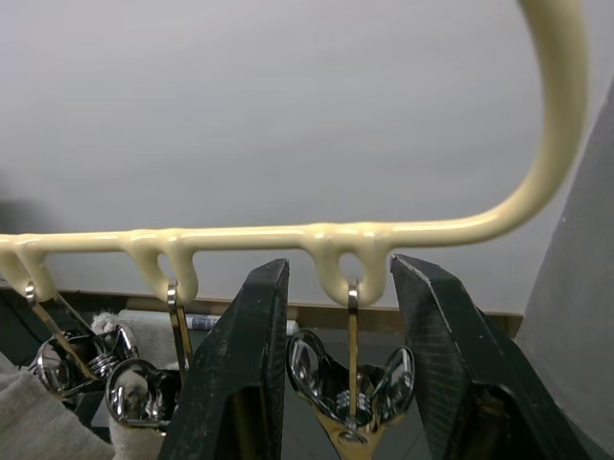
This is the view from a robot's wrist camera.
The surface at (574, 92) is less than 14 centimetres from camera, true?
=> Yes
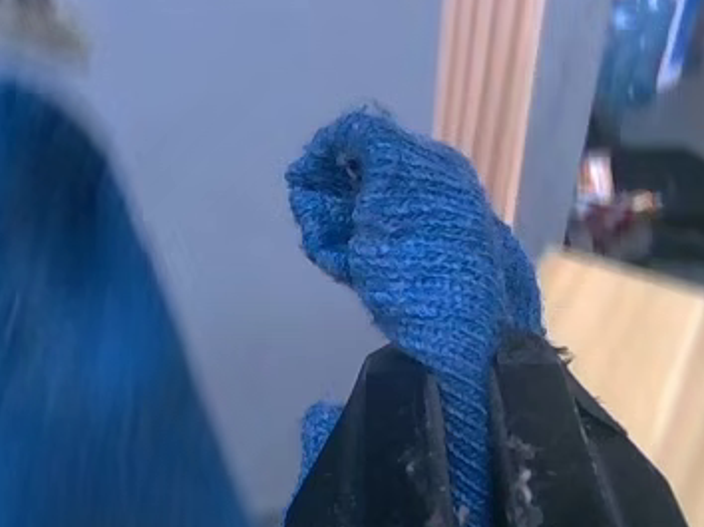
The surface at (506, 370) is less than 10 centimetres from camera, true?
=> Yes
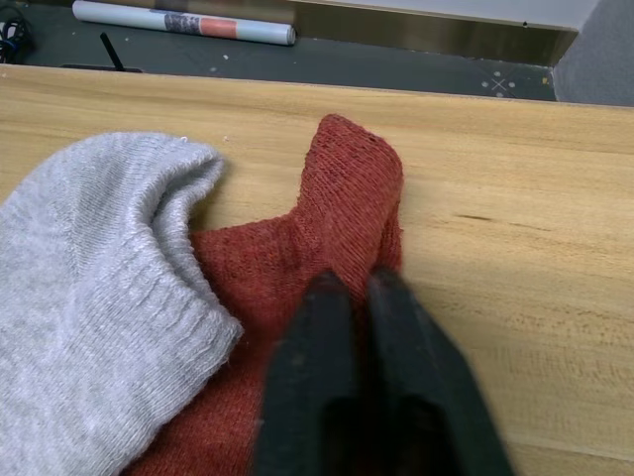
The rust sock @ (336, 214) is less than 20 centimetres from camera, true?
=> Yes
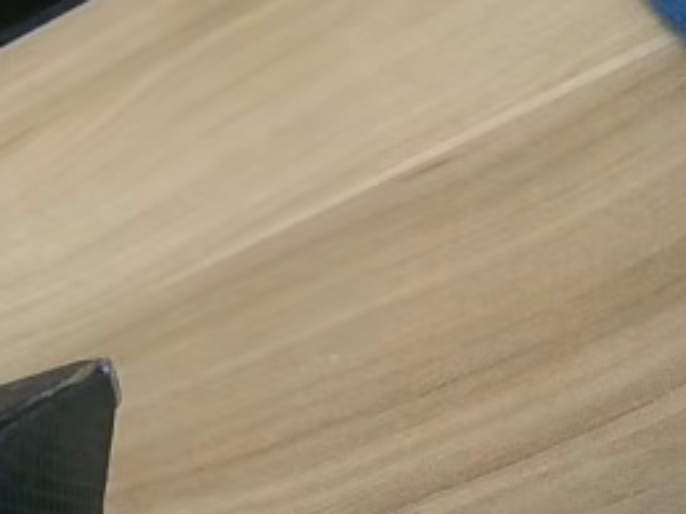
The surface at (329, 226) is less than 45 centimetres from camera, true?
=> Yes
